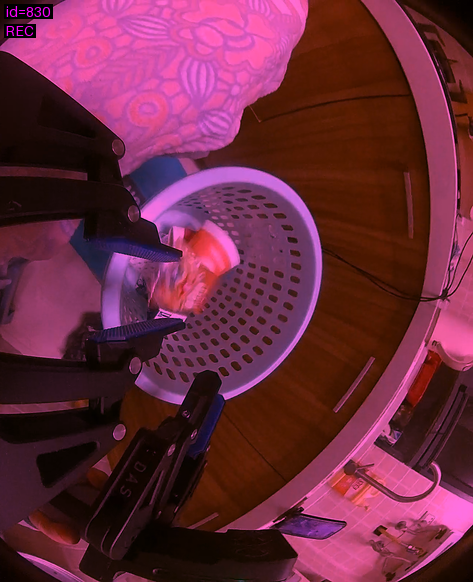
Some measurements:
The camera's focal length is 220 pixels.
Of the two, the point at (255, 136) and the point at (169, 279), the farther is the point at (255, 136).
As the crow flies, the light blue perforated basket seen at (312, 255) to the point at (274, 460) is 41.5 cm.
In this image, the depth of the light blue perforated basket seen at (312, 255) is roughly 27.7 cm.
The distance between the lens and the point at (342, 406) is 37.4 cm.
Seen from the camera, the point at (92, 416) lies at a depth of 6.1 cm.
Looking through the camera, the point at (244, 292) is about 39.4 cm away.
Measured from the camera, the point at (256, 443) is 41.4 cm away.
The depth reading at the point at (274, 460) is 36.6 cm.
